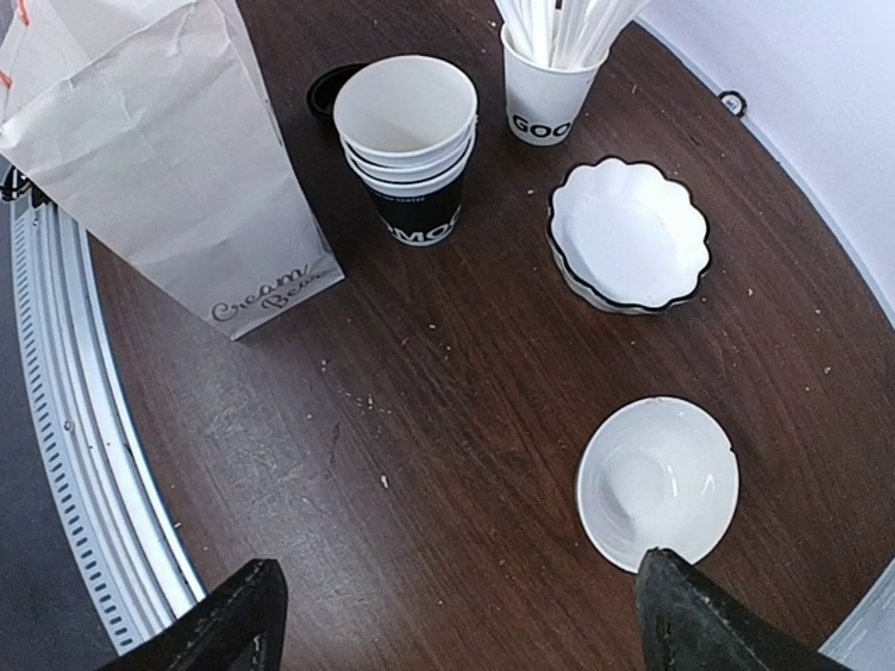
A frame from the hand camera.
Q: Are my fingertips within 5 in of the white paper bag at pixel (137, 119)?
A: No
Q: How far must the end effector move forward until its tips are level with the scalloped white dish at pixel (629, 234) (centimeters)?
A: About 32.5 cm
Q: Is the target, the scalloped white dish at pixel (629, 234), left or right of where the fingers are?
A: Right
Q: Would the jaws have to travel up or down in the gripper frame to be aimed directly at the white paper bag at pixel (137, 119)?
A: Up
